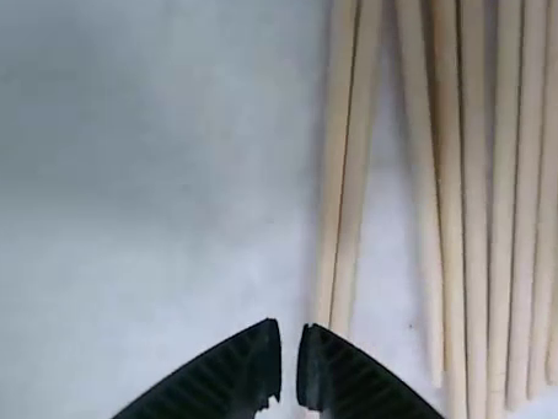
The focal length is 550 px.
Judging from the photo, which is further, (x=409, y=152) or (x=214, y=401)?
(x=409, y=152)

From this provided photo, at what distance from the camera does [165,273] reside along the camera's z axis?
0.509 ft

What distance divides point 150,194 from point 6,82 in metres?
0.043

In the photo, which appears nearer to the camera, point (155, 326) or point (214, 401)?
point (214, 401)

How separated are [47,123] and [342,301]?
3.60 inches

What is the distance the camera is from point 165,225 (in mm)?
152

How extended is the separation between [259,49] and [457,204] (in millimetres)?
68

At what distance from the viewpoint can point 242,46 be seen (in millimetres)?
143

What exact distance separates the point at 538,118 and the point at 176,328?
0.379 ft

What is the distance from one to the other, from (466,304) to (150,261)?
0.093 meters

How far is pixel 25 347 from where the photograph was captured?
6.24 inches

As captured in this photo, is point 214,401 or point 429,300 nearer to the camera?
point 214,401

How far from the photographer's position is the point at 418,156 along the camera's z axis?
0.149m

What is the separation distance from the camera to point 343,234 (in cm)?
15.4

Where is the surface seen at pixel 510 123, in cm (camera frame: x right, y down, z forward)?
(6.2, -2.3, 14.8)

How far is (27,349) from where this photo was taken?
15.9 cm

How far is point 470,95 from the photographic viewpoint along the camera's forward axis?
14.6 centimetres

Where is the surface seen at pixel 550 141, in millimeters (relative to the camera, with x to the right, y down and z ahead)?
(74, -18, 149)

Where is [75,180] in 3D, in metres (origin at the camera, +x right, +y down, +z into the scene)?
(-0.053, -0.008, 0.149)

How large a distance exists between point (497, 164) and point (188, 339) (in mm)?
100

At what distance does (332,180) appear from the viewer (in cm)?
15.0
